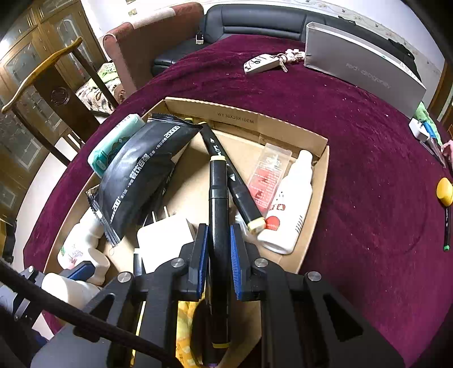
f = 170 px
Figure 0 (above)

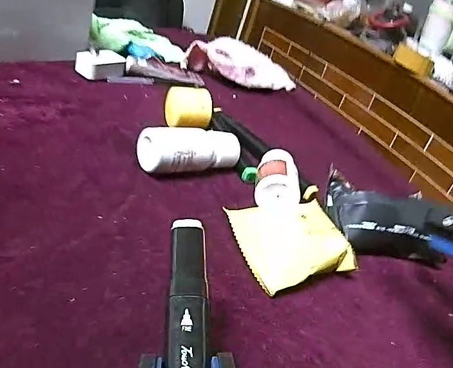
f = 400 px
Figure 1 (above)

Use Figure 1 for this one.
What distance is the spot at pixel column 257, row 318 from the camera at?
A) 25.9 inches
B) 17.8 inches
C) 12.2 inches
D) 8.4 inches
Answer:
D
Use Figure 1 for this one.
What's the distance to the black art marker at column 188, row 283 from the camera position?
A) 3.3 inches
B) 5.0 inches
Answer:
B
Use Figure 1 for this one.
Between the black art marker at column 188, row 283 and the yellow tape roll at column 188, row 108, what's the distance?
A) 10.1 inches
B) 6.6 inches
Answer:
A
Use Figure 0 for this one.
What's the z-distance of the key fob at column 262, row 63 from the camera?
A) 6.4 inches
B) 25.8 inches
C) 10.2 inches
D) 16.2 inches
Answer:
C
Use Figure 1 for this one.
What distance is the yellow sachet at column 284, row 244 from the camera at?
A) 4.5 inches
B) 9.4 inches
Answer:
B
